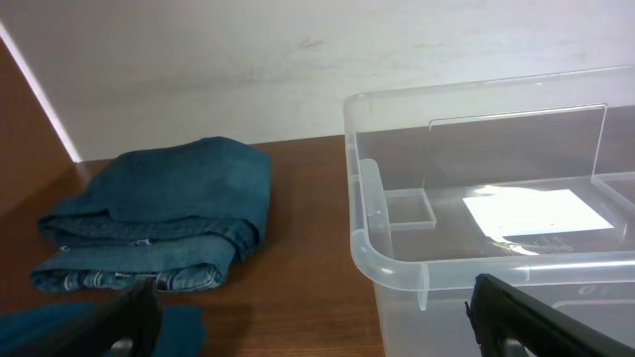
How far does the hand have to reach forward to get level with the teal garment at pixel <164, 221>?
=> 22.8 cm
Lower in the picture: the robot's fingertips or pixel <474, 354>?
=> pixel <474, 354>
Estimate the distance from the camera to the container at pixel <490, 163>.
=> 39.9 cm
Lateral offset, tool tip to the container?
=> 21.4 cm to the right
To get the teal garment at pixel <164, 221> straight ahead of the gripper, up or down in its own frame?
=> down
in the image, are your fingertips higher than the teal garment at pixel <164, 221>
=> no
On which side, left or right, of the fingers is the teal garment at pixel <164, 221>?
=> left
